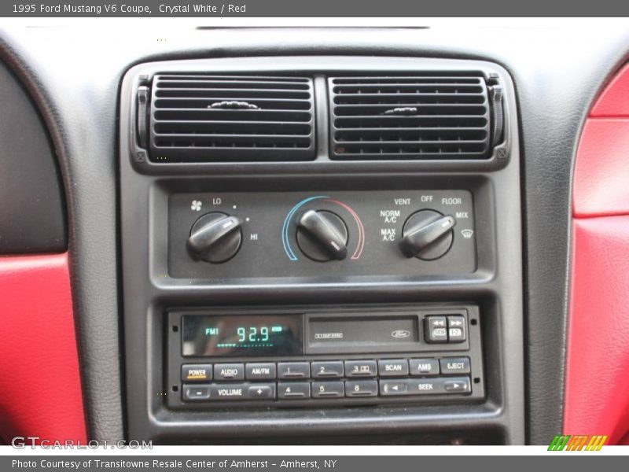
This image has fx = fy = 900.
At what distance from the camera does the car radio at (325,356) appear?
544 mm
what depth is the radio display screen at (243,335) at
545 mm
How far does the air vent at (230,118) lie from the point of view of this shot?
540 mm
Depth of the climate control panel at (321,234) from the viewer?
538 mm
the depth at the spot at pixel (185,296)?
540 mm
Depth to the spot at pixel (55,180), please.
533 mm
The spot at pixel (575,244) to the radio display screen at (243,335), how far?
209 mm
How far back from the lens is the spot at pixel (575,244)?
546 mm
